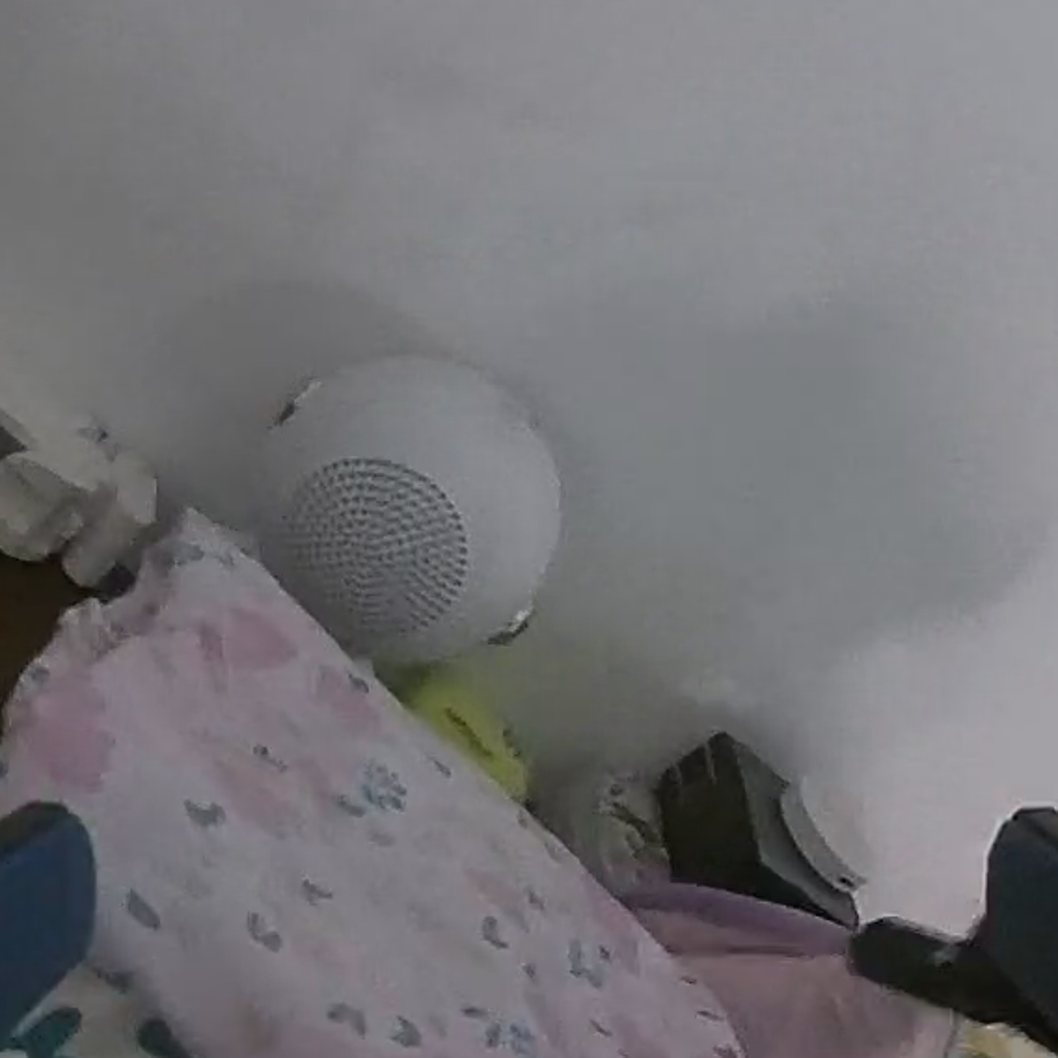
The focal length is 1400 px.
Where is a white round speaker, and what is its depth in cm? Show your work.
Location: (408, 485)
Opposite edges: (408, 358), (408, 664)
Size in the image = 664 − 358 = 306 px
Physical size ≈ 7.8 cm
Depth = focal length × physical size / size in the image = 1400 × 7.8 / 306 = 35.7 cm
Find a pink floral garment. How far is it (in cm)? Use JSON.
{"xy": [356, 932], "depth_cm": 23.3}
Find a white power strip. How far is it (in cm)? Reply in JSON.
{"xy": [45, 477], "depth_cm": 37.7}
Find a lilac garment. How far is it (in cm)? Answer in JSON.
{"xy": [852, 1057], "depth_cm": 36.0}
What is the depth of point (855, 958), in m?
0.37
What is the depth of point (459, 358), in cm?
40.7
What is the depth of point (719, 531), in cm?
43.1
